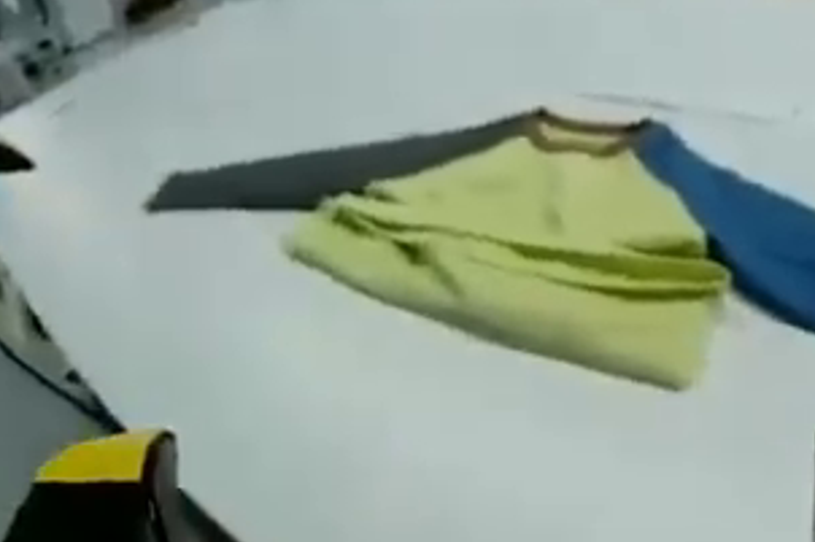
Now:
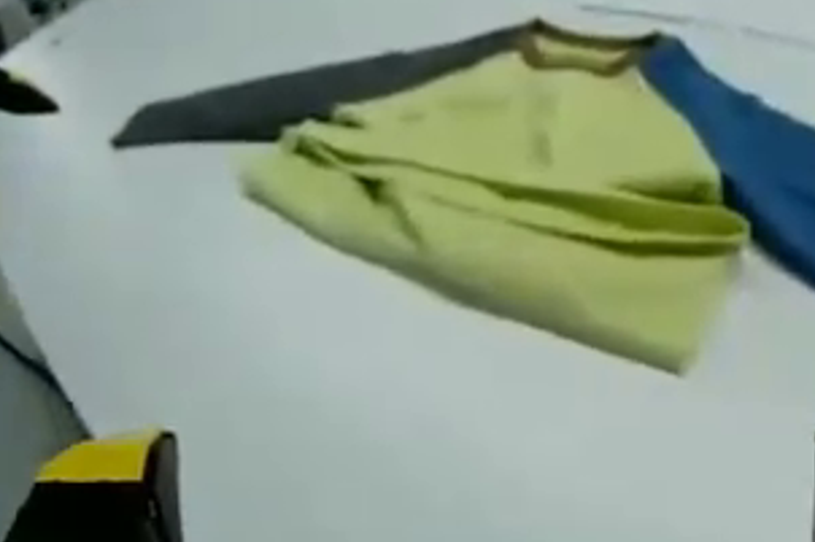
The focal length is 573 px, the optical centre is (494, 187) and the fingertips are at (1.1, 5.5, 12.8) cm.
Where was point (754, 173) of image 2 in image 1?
[734, 233]
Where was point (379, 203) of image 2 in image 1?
[417, 263]
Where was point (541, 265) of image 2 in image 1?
[555, 309]
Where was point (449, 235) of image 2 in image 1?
[478, 288]
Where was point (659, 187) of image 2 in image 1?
[653, 245]
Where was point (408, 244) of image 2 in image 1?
[446, 295]
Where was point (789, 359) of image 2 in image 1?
[768, 378]
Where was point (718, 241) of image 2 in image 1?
[703, 286]
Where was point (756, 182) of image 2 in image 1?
[736, 239]
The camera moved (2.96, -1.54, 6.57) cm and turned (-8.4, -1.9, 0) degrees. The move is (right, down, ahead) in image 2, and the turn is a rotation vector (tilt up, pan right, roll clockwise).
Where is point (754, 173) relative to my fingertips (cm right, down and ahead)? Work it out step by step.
In image 1: (734, 233)
Lens distortion: too large to triangulate
Estimated depth ≈ 32.7 cm
Right of the camera ≈ 16.0 cm
Down from the camera ≈ -0.9 cm
From the fingertips = (right, down, depth) - fingertips = (16.0, -0.9, 32.7) - (1.1, 5.5, 12.8) = (14.9, -6.4, 19.9) cm
Would closing now pinch that exact spot? no
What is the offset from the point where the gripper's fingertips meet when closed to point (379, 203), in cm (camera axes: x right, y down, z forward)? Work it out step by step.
In image 1: (417, 263)
Lens distortion: small
With the camera's turn undone = (417, 263) rotated by (8.4, 1.9, 0) degrees = (437, 178)
Shift in x = 437 - 379 = 58 px
Pixels from centre = 437 - 494 = -57 px
Depth = (focal length · move right - pixels from centre · move ahead) / shift = (573 · 2.96 - (-57) · 6.57) / 58 = (1696.08 - (-374.49)) / 58 = 2070.57 / 58 = 35.7 cm
Right of the camera = (x - centre x) · depth / focal length = (379 - 494) · 35.7 / 573 = -7.2 cm
Down from the camera = (y - centre y) · depth / focal length = (203 - 187) · 35.7 / 573 = 1.0 cm
From the fingertips = (right, down, depth) - fingertips = (-7.2, 1.0, 35.7) - (1.1, 5.5, 12.8) = (-8.3, -4.5, 22.9) cm
Would closing now pinch that exact spot? no
